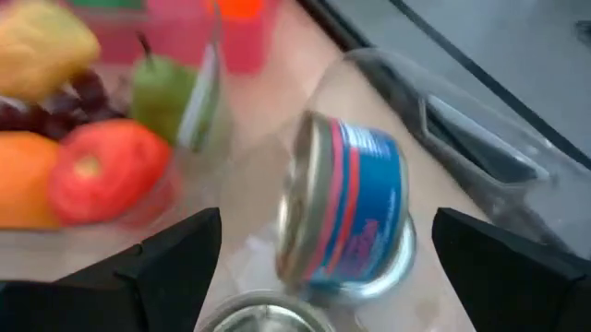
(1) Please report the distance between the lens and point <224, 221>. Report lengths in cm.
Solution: about 23.9 cm
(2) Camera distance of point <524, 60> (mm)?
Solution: about 1361 mm
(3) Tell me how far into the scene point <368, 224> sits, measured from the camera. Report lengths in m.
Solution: about 0.129 m
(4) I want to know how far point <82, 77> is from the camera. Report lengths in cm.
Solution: about 23.2 cm
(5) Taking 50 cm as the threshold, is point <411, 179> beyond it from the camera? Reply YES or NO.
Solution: NO
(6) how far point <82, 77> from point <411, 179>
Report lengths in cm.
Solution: about 28.0 cm
